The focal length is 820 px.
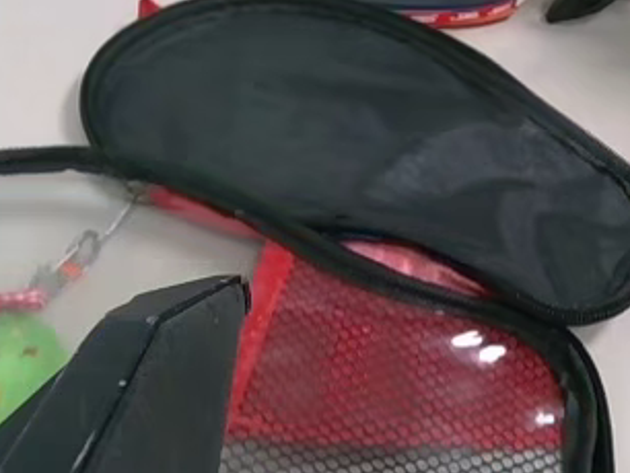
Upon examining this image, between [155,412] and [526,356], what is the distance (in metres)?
0.204

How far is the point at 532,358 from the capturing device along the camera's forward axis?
0.260m

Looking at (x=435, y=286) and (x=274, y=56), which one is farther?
(x=274, y=56)

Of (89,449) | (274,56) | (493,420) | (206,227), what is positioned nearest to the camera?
(89,449)

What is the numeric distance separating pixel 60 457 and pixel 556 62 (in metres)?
0.394

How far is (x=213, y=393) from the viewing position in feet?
0.306

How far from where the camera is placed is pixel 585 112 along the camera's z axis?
0.378 metres

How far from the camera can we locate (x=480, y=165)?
34.0 centimetres

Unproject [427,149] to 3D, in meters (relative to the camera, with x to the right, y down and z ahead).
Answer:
(0.049, -0.038, 0.348)

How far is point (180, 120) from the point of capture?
357 mm

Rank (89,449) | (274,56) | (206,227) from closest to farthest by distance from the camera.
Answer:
1. (89,449)
2. (206,227)
3. (274,56)

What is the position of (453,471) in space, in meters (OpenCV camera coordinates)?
(0.040, 0.068, 0.230)

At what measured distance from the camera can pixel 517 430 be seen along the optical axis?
0.241 m

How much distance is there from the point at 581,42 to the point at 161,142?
23.6 centimetres

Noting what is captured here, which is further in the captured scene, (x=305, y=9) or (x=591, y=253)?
(x=305, y=9)

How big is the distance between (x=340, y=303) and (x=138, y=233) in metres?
0.085

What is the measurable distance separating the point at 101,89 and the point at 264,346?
0.168 m

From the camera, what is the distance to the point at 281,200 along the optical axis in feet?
1.027

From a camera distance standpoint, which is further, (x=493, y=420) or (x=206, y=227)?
(x=206, y=227)

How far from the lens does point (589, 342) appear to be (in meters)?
0.271

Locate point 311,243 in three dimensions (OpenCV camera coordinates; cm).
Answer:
(0.0, 0.3, 28.5)

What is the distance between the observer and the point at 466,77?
1.289ft

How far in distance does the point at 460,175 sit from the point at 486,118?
0.050 m
